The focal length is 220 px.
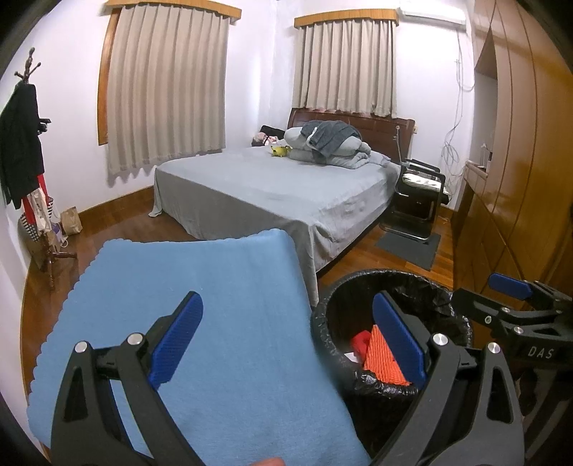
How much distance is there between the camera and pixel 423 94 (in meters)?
1.84

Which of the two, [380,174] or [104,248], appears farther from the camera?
[380,174]

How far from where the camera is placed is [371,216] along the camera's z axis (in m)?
1.60

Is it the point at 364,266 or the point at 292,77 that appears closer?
the point at 364,266

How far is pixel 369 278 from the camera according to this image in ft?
1.60

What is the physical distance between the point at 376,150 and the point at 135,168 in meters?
2.87

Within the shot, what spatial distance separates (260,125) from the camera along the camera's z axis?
3269mm

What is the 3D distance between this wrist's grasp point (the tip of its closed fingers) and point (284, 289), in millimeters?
335

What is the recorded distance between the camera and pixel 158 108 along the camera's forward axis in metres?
1.84

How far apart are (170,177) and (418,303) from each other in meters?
1.84

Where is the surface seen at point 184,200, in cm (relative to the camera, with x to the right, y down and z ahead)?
(-79.7, -26.1, 154.7)

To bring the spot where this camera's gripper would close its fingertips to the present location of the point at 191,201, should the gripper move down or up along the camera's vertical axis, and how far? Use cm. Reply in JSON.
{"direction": "up", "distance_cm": 27.2}

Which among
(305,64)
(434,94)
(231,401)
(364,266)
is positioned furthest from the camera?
(305,64)

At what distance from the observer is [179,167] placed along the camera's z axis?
5.229 feet

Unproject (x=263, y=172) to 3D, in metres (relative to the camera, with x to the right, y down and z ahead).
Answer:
(-0.178, -0.437, 1.496)

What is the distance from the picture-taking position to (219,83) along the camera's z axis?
2.28m

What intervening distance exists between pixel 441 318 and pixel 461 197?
7.043 feet

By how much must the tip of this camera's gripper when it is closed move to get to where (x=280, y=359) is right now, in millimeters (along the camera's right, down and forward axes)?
(-12, 163, 180)

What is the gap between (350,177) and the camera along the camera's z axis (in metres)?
1.53

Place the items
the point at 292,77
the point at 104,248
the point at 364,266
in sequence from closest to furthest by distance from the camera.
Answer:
1. the point at 104,248
2. the point at 364,266
3. the point at 292,77

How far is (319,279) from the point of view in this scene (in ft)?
4.10

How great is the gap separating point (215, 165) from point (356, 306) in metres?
1.61

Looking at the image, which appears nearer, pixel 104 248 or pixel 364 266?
pixel 104 248

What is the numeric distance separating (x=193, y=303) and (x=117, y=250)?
0.64 metres

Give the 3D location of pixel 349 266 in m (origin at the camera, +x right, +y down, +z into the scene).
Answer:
(0.393, 0.201, 1.378)

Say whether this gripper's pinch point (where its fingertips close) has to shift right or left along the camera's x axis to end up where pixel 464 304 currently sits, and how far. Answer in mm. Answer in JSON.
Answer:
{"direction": "right", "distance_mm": 127}

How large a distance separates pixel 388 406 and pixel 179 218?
6.169 ft
